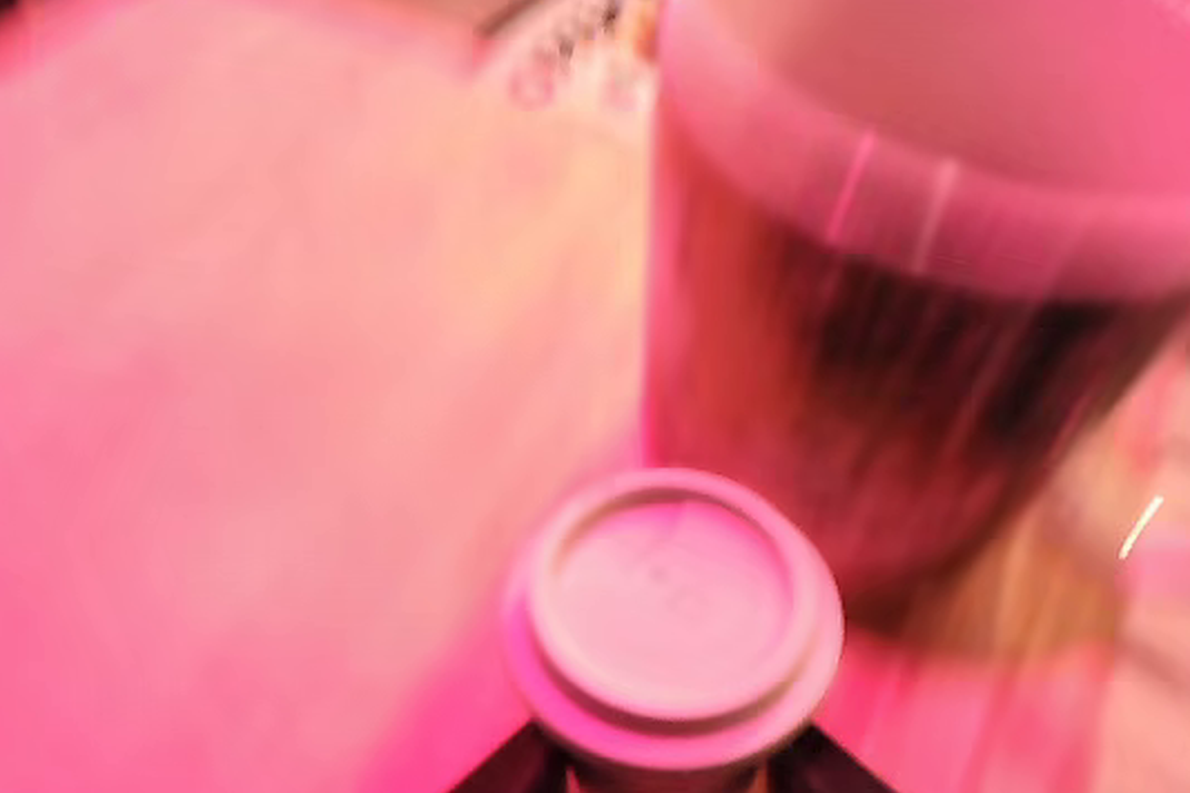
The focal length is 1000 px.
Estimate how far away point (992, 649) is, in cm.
16.9
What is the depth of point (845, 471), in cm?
13.8
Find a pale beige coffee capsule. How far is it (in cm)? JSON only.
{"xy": [671, 609], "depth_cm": 9.5}
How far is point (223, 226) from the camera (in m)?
0.208
